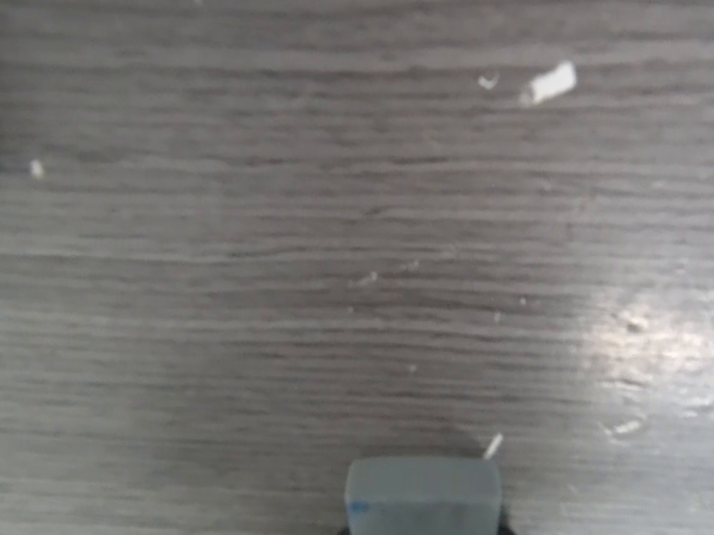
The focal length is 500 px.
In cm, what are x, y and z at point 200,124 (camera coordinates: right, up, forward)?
(-2.0, 1.8, 7.0)

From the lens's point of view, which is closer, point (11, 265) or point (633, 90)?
point (633, 90)

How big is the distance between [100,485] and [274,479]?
32 millimetres

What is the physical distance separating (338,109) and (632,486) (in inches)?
2.97

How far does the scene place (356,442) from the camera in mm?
85

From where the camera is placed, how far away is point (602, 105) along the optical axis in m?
0.062

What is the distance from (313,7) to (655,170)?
48 millimetres

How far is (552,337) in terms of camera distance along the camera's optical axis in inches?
2.89

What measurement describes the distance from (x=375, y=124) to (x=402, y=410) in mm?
43

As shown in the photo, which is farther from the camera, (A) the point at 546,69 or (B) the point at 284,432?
(B) the point at 284,432

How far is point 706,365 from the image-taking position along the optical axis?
7.2cm

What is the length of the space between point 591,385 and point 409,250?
0.117 feet

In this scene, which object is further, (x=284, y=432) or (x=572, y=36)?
(x=284, y=432)

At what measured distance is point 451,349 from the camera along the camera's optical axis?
0.251 ft

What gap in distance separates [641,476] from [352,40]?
79 millimetres

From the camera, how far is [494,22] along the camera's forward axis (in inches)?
2.38

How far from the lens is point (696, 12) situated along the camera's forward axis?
5.6 centimetres

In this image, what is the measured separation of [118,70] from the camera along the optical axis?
0.227 feet

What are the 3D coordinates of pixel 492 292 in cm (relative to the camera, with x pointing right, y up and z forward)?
(2.0, -0.3, 7.2)

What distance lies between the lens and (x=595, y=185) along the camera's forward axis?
0.065 metres

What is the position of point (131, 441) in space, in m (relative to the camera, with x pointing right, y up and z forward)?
(-0.038, -0.028, 0.091)
